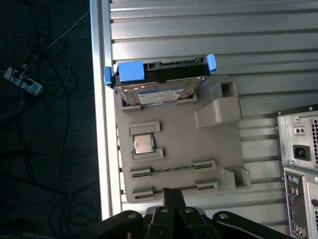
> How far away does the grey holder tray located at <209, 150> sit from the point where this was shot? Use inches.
Roughly 13.9 in.
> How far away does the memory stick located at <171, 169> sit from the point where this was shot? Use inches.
Roughly 13.4 in.
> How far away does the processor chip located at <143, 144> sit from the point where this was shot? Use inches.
Roughly 13.4 in.
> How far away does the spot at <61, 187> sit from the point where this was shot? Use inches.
Roughly 44.8 in.
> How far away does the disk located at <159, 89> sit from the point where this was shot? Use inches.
Roughly 9.3 in.
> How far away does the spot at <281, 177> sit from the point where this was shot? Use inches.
Roughly 14.1 in.
